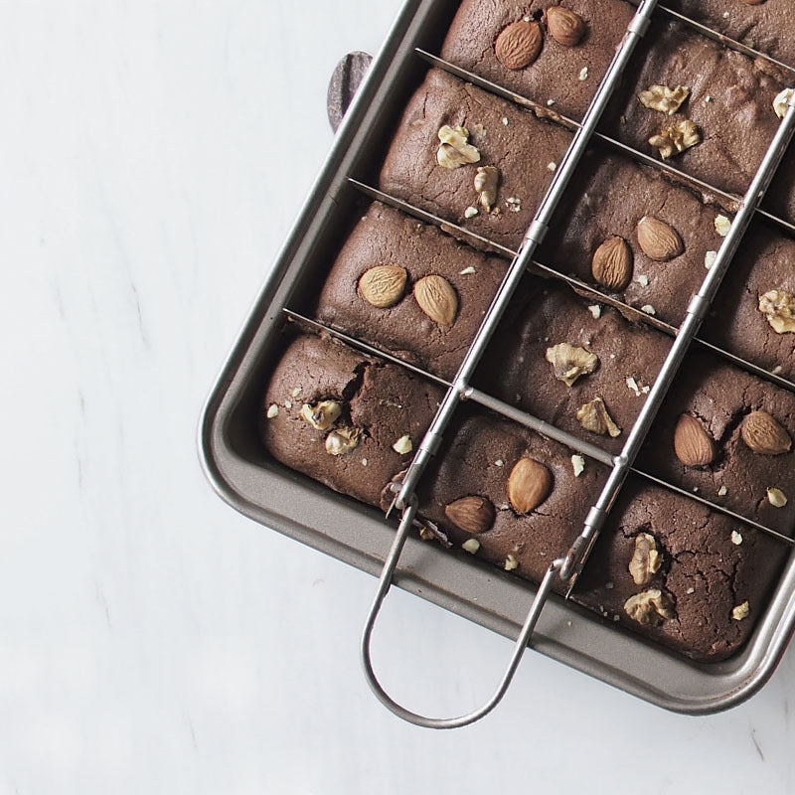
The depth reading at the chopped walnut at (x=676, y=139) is 48.7 centimetres.
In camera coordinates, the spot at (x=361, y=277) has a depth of 48.7 centimetres.
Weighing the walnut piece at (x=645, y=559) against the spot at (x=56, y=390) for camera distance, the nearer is the walnut piece at (x=645, y=559).
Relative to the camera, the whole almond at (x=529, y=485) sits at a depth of 48.2 centimetres.
